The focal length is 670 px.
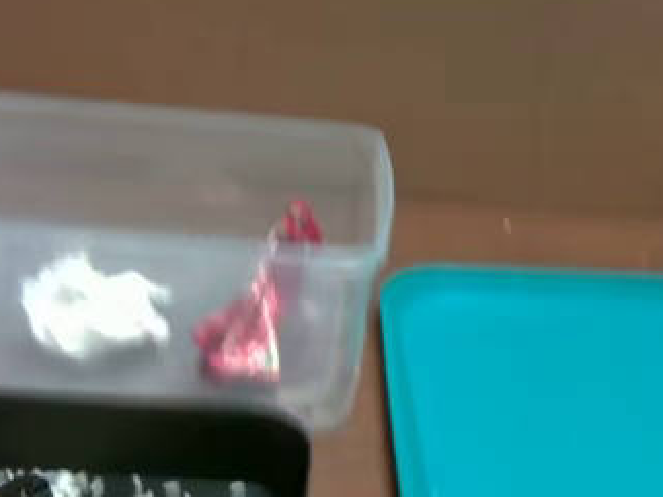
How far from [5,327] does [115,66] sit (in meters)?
0.302

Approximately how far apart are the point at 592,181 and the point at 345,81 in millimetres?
245

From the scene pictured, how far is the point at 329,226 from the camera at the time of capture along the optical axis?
46.4cm

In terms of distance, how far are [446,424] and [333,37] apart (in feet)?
1.119

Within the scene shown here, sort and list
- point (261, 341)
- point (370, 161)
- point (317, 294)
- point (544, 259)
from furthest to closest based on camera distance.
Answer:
point (544, 259) → point (370, 161) → point (261, 341) → point (317, 294)

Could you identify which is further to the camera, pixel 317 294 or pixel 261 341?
pixel 261 341

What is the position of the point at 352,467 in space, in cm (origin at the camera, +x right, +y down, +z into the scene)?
(1.0, 10.7, 32.4)

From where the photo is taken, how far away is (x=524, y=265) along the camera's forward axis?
0.515m

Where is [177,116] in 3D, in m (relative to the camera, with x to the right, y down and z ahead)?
(-0.099, -0.085, 0.445)

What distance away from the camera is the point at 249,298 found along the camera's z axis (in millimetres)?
312

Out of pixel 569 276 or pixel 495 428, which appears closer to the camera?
pixel 495 428

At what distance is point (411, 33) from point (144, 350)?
348mm

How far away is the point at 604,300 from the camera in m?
0.469

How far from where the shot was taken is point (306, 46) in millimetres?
559

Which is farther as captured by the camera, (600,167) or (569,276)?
(600,167)

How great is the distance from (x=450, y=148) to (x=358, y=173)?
0.183 meters

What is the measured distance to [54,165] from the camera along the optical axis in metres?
0.459

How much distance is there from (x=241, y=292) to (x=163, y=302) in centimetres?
4.0

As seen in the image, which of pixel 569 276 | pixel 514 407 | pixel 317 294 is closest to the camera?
pixel 317 294

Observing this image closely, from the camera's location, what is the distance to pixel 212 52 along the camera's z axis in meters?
0.564

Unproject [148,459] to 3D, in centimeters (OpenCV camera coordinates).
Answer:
(-8.2, 9.6, 30.5)

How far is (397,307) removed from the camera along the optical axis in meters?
0.443

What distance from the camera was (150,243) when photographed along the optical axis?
294 mm
